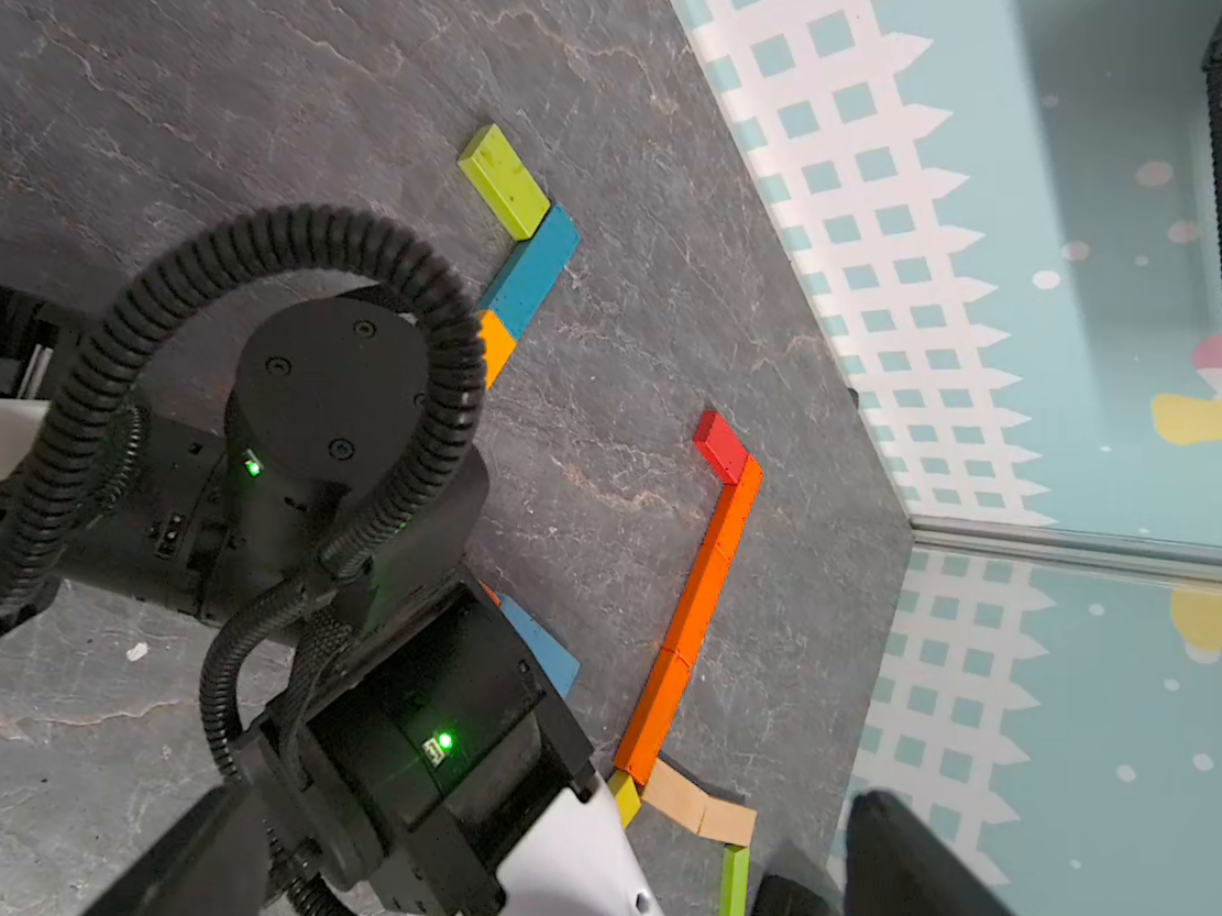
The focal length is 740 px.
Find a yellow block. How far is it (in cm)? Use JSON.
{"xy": [491, 166], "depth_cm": 43.6}
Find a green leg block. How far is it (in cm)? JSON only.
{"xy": [733, 853], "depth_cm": 65.1}
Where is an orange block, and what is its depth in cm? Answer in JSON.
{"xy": [667, 679], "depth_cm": 57.0}
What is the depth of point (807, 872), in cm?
77.4
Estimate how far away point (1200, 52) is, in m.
0.489
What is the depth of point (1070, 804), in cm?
75.6
